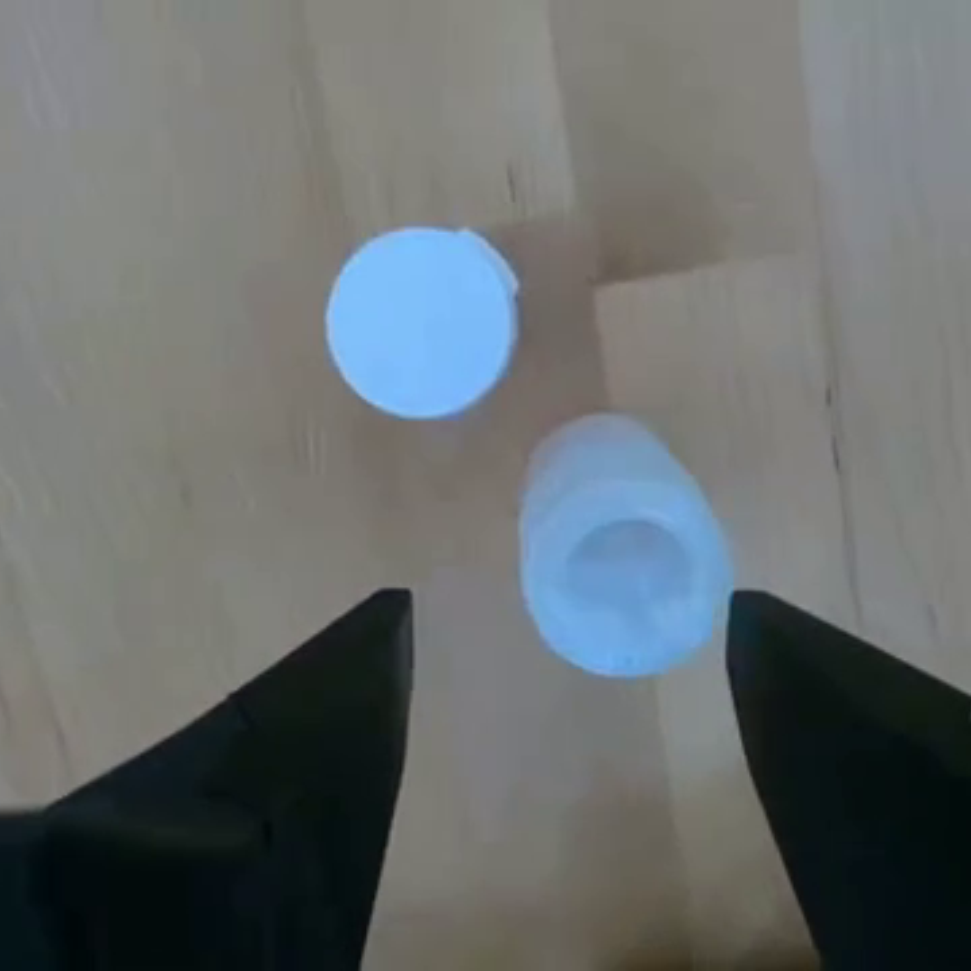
Which way, left or right in the camera view, would the capless bottle @ 624,578 need to slide to close the horizontal gap with the loose round cap @ 419,322?
left
Suppose someone at the camera is told the loose round cap @ 419,322 is leftward of the capless bottle @ 624,578. Were they told the truth?
yes
